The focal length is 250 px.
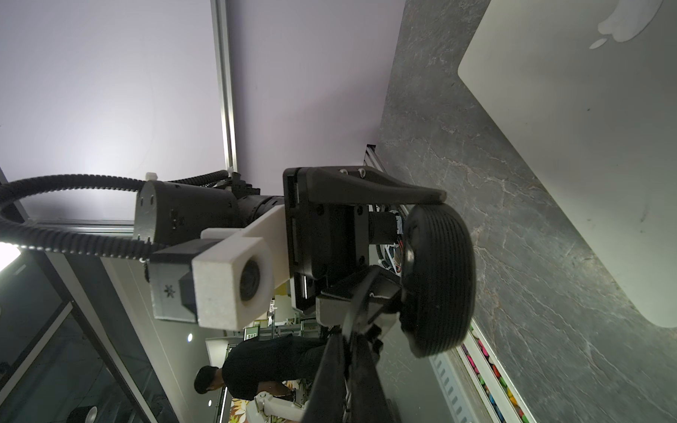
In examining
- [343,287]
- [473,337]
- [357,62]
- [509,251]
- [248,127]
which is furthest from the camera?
[248,127]

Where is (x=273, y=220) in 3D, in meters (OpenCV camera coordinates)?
(-0.041, 0.005, 0.160)

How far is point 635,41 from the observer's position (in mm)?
158

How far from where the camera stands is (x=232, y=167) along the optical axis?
70.0 cm

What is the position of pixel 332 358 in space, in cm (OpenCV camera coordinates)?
(-0.2, 4.5, 8.3)

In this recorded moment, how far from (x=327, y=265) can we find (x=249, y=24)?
22.94 inches

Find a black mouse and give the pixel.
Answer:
(437, 277)

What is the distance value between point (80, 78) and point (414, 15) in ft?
2.41

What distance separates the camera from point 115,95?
0.60 meters

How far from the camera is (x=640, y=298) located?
0.15 metres

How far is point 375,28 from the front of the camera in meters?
0.56

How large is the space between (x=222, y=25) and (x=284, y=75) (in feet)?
0.49

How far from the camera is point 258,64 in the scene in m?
0.59

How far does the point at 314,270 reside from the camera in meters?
0.17

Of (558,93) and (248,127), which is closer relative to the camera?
(558,93)

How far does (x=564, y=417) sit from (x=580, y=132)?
211 millimetres

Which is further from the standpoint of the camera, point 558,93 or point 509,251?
point 509,251

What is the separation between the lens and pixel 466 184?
316 millimetres
